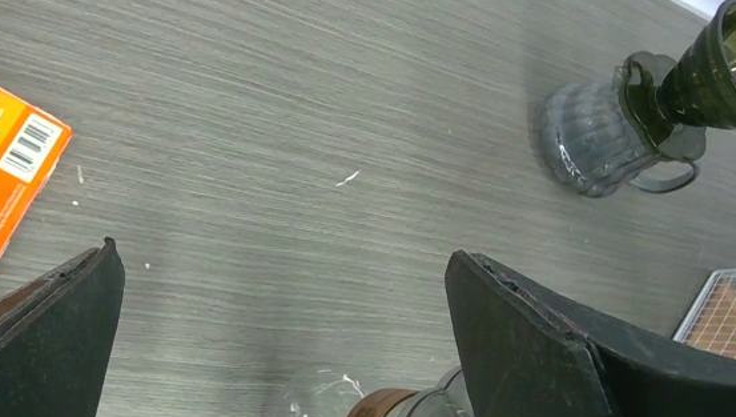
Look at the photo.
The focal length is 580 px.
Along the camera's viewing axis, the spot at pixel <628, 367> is 7.6 centimeters out.
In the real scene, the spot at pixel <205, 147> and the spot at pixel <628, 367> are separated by 33.2 centimeters, point to point.
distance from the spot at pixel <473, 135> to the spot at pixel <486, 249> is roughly 9.9 centimeters
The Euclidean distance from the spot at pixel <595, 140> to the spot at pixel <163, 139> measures 35.5 centimeters.
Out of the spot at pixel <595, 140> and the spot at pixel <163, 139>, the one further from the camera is the spot at pixel <595, 140>.
